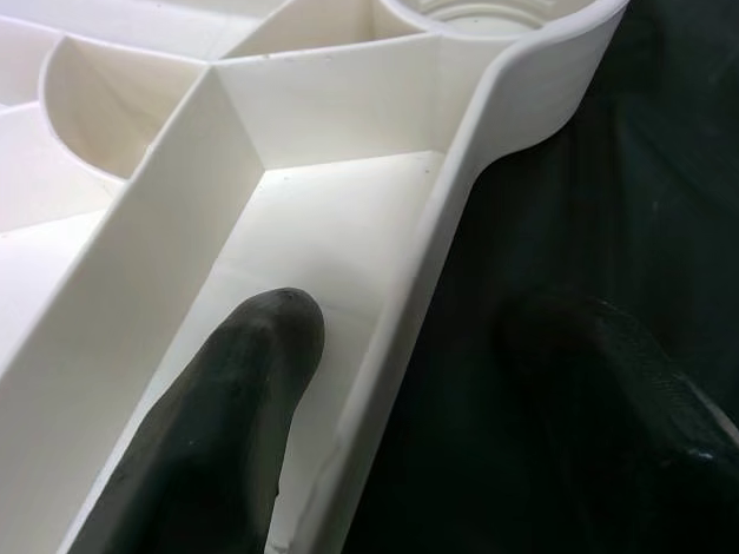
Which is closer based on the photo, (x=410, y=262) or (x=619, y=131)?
(x=410, y=262)

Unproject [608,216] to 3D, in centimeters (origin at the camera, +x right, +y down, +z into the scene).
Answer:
(6.1, -1.5, 12.0)

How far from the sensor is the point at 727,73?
13.9cm

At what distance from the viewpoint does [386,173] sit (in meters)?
0.133

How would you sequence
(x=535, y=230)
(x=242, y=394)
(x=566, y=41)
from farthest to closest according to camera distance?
(x=535, y=230), (x=566, y=41), (x=242, y=394)

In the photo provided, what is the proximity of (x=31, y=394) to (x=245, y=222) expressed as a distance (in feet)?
0.220

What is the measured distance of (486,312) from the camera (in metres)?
0.108

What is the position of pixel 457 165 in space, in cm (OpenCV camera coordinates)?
(1.6, -2.0, 8.5)

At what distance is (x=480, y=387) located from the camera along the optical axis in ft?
0.316

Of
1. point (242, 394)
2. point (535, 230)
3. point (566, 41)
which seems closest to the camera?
point (242, 394)

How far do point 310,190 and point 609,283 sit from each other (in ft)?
0.271

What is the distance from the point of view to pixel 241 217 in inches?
5.49

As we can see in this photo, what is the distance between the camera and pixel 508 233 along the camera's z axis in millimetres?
120

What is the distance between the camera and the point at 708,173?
12.3cm

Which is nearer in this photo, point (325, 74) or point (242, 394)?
point (242, 394)

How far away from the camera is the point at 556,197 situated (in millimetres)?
123

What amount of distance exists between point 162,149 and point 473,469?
0.098 meters

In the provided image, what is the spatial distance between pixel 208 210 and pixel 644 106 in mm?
127

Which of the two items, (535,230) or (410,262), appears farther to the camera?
(535,230)

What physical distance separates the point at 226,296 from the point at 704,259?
116mm

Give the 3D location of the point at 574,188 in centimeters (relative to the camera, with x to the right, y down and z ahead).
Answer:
(5.4, -2.4, 12.5)

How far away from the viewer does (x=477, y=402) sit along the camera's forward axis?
0.094 metres

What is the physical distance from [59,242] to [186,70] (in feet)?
0.207
